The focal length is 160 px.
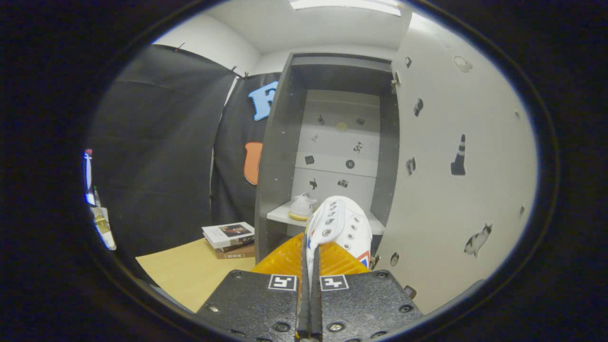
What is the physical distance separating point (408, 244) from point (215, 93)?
136.2 cm

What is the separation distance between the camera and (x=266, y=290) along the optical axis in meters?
0.06

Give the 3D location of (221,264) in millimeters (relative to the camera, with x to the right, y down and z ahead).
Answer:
(-369, 423, 481)

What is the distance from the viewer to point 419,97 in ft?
0.71

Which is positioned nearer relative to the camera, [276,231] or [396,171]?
[396,171]

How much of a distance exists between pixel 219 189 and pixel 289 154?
69.6 centimetres

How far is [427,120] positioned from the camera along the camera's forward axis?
20.3cm

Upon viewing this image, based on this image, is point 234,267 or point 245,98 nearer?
point 234,267

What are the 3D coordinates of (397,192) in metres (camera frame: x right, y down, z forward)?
(0.215, 0.043, 0.334)

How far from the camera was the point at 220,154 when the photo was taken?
0.95m

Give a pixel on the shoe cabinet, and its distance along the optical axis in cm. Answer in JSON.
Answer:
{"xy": [280, 156], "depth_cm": 50.5}

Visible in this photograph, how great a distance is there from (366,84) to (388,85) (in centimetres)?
9.4

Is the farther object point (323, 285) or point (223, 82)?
point (223, 82)

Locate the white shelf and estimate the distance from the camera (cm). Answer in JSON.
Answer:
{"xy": [280, 216], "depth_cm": 43.8}

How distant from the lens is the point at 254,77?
3.172ft

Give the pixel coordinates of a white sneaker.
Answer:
(340,225)

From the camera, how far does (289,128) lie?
537mm

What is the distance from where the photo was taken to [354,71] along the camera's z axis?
40.1 centimetres

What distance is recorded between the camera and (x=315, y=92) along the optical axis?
0.66 m

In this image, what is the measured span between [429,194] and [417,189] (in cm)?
4.7
